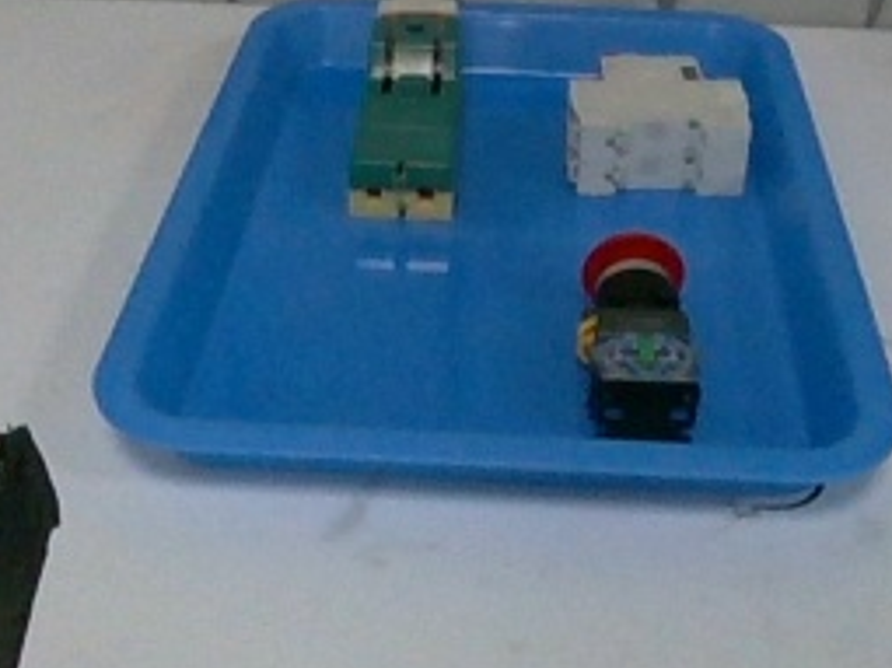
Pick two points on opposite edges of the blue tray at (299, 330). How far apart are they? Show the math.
True size: about 26.1 cm
Opposite edges: (158, 229), (850, 259)
Apparent size = sqrt((850 - 158)^2 + (259 - 229)^2) = 693 px
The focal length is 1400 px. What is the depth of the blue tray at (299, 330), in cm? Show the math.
Depth = focal length * true size / apparent size = 1400 * 26.1 / 693 = 52.7 cm
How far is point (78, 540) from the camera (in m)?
0.439
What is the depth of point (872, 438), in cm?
44.4
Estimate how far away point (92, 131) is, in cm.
64.9
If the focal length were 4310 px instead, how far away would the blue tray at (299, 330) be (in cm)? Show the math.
Depth = focal length * true size / apparent size = 4310 * 26.1 / 693 = 162.3 cm
